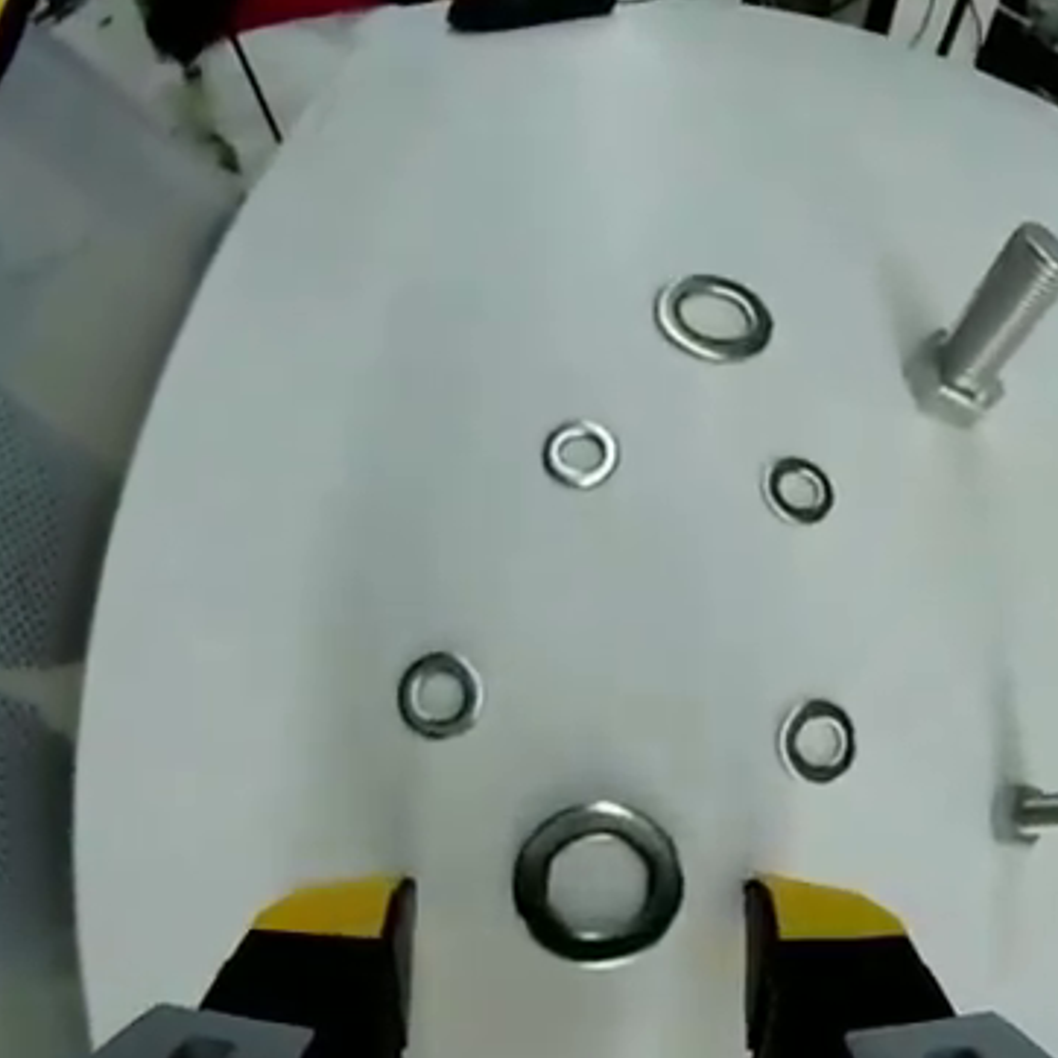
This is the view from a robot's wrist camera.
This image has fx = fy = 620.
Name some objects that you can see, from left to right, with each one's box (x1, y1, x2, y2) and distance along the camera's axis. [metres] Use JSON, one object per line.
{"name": "metal washer", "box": [397, 652, 482, 739], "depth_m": 0.136}
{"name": "metal washer", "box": [511, 801, 684, 967], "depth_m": 0.121}
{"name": "metal washer", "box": [655, 275, 775, 362], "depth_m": 0.166}

